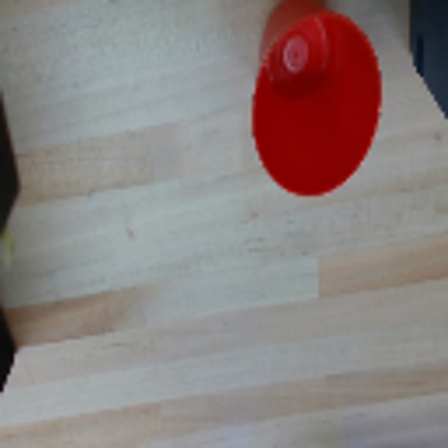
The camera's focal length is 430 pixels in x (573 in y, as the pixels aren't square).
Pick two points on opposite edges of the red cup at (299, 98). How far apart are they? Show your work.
Actual size ≈ 8.7 cm
Edge pixels: (253, 98), (379, 98)
Size in the image = 379 - 253 = 126 px
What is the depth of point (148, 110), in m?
0.338
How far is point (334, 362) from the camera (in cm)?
42.8
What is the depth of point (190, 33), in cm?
31.9
